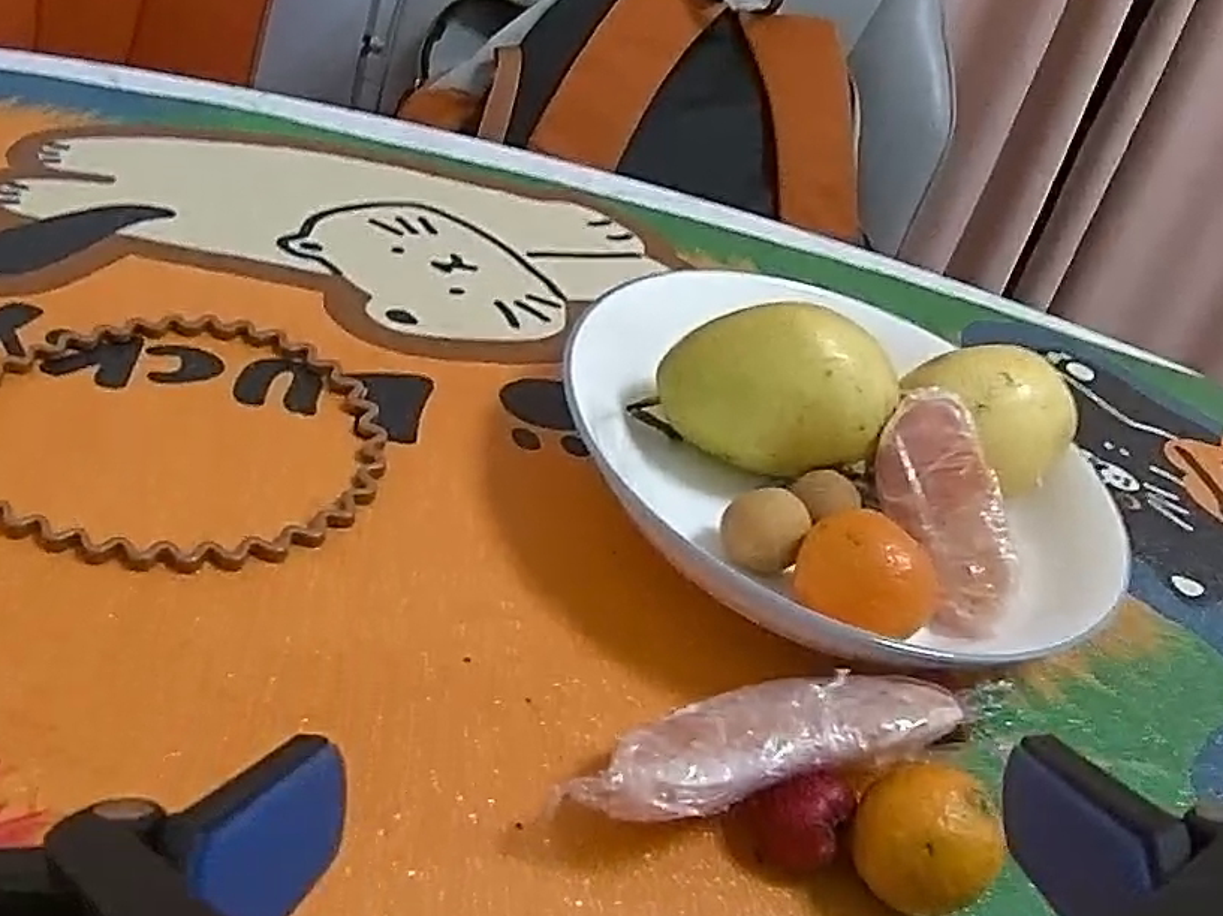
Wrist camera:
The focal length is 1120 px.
The distance separating the red fruit seen at (794, 820) and the white plate seen at (1068, 530) is roughly 18.4 centimetres.
The white plate seen at (1068, 530) lies at roughly 39.1 centimetres from the camera.
The real-world width of the orange seen at (859, 571) is close to 4.4 centimetres.
